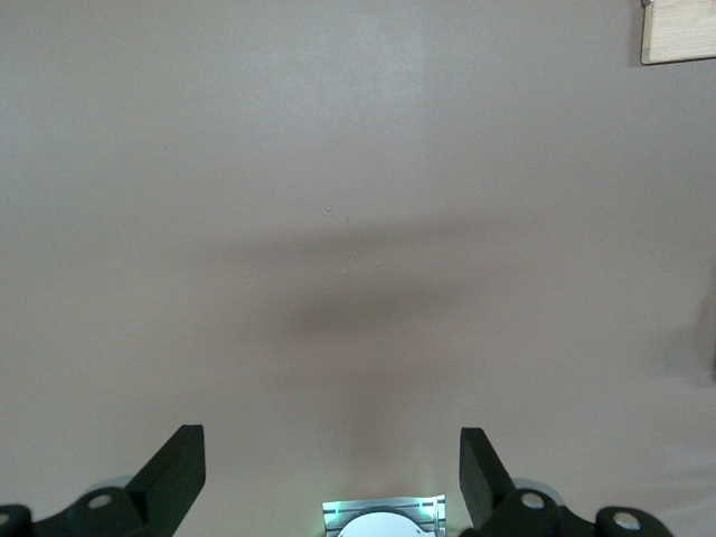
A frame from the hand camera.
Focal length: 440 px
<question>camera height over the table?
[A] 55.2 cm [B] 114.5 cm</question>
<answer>[A] 55.2 cm</answer>
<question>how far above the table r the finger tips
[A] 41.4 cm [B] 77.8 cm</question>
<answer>[A] 41.4 cm</answer>
